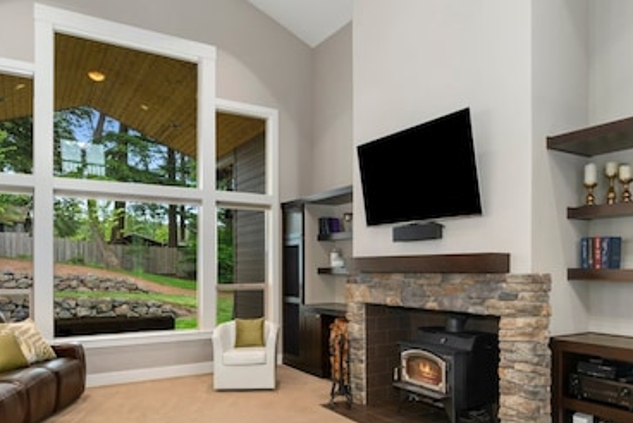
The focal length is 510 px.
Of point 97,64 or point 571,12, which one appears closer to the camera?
point 571,12

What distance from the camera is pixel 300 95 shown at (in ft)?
24.8

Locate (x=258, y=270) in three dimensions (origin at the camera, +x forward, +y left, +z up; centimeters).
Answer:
(717, 81, -86)

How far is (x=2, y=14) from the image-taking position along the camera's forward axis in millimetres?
5727

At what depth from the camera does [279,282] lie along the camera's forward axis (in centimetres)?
711

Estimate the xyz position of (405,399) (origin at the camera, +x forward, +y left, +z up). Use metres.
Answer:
(5.06, -0.90, -1.93)

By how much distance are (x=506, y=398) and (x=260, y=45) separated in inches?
222

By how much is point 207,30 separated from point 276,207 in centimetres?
248

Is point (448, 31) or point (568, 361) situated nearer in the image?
point (568, 361)

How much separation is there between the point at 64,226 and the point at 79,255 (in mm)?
377

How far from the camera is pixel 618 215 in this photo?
3.54 metres

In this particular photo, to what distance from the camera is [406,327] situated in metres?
5.29

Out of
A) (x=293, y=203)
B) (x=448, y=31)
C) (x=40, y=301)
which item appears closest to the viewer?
(x=448, y=31)

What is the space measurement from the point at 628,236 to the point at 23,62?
613 cm

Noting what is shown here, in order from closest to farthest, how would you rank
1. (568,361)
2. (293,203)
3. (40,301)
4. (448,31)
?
(568,361), (448,31), (40,301), (293,203)

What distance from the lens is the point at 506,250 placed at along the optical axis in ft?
12.2

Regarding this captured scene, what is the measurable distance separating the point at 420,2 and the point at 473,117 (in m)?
1.30

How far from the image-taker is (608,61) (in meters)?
3.94

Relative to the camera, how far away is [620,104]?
12.6 feet

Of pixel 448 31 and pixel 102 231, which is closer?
pixel 448 31

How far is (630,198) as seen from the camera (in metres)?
3.58

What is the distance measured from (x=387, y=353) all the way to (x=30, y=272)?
4026 mm

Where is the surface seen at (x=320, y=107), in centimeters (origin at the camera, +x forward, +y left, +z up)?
(749, -6, 146)
